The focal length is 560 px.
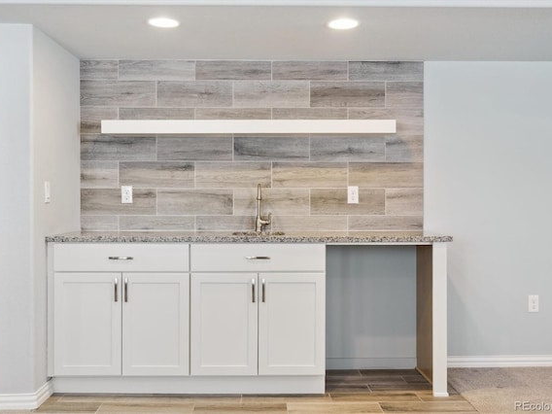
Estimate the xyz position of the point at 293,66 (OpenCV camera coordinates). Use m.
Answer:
(0.11, -0.93, 3.70)

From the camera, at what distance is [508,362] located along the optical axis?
12.3 ft

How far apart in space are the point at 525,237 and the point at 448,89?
111 centimetres

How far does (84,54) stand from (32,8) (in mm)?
918

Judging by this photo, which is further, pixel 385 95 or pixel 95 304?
pixel 385 95

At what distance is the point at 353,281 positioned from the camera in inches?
146

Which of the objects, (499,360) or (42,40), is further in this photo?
(499,360)

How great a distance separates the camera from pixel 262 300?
3112 millimetres

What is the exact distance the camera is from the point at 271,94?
3.71m

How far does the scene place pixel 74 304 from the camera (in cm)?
309

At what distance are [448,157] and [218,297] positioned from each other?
1.80 meters

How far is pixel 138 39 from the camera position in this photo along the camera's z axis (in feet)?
10.5

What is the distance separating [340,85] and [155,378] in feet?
7.11

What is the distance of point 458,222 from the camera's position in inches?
147

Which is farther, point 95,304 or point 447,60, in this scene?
point 447,60

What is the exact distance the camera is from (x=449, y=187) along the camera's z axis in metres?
3.74

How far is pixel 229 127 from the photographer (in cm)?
339

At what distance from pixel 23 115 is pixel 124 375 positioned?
1.51 metres

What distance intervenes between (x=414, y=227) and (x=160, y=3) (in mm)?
2151

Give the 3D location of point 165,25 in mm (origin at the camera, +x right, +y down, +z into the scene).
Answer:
(-572, -939, 2897)

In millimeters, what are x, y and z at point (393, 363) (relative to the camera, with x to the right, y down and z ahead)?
(774, 1037, 3721)
